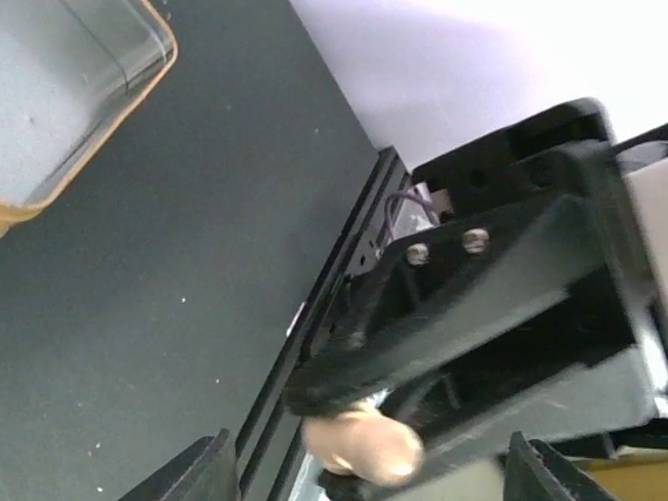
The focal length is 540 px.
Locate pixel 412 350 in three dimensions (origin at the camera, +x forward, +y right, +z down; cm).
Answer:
(10.7, 1.6, 2.0)

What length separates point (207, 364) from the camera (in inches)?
14.73

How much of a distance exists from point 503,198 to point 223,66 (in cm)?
40.5

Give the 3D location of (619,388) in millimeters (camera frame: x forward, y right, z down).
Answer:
(123, 69, 33)

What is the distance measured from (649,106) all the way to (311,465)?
576 mm

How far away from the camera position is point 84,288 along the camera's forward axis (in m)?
0.318

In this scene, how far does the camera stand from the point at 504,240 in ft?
0.405

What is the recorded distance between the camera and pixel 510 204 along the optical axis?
0.459 feet

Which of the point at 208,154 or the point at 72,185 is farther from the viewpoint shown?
the point at 208,154

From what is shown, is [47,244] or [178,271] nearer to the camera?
[47,244]

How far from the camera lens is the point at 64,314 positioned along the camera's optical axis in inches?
11.94

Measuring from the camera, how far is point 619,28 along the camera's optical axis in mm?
602

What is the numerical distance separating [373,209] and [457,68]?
0.702ft

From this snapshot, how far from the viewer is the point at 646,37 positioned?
60.0cm

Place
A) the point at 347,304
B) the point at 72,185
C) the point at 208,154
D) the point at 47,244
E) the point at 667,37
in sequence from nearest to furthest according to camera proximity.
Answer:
the point at 47,244
the point at 72,185
the point at 208,154
the point at 347,304
the point at 667,37

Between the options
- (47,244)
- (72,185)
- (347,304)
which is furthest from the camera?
(347,304)

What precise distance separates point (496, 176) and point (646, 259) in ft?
0.151

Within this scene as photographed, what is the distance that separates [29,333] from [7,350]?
1.4 centimetres

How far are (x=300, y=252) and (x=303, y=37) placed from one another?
0.288 metres

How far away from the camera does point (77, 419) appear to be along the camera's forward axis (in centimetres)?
29.1

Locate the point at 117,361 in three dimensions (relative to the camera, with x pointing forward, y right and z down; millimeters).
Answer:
(321, -126, 65)

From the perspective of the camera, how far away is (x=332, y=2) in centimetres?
68.2

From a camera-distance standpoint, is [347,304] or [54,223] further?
[347,304]
